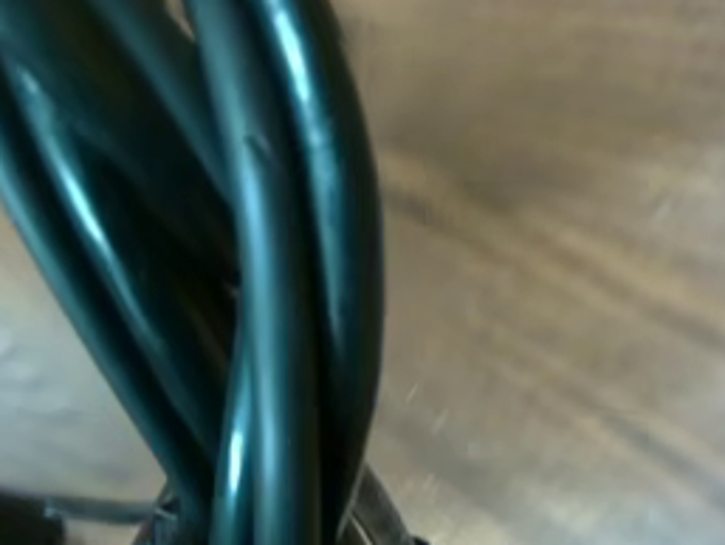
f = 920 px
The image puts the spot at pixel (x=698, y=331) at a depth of 23.3 centimetres.
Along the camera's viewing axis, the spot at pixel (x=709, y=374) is 23.1 centimetres out.
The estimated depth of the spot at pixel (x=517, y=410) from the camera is 26.4 centimetres.
